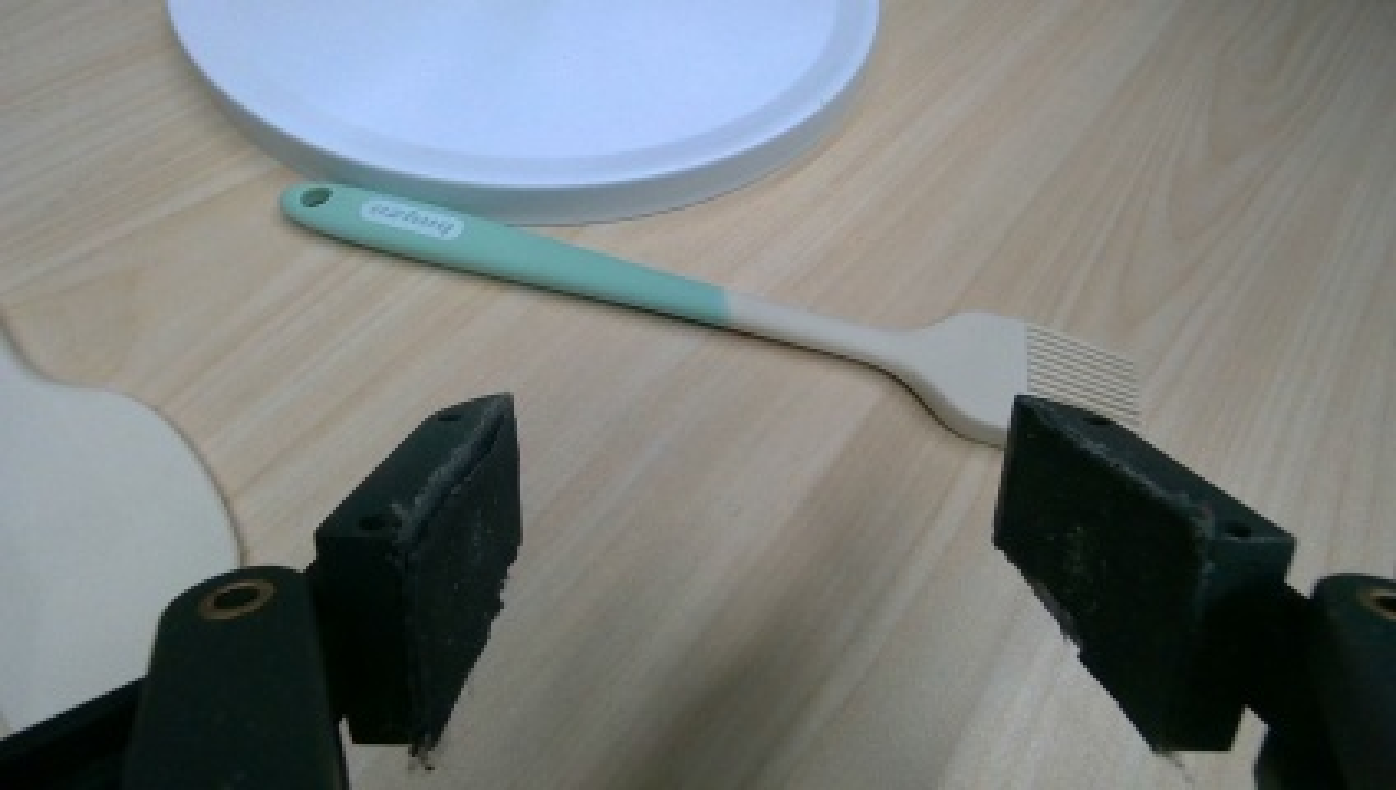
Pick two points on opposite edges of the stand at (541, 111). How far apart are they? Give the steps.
True size ~ 15.9 cm
Opposite edges: (228, 111), (841, 111)
Apparent size = 841 - 228 = 613 px
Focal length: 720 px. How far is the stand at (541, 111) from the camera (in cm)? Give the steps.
Depth = focal length * true size / apparent size = 720 * 15.9 / 613 = 18.7 cm
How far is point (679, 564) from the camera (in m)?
0.137
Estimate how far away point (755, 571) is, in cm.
13.8
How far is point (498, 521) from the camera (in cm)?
9.0
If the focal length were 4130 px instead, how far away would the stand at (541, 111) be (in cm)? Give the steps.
Depth = focal length * true size / apparent size = 4130 * 15.9 / 613 = 107.1 cm
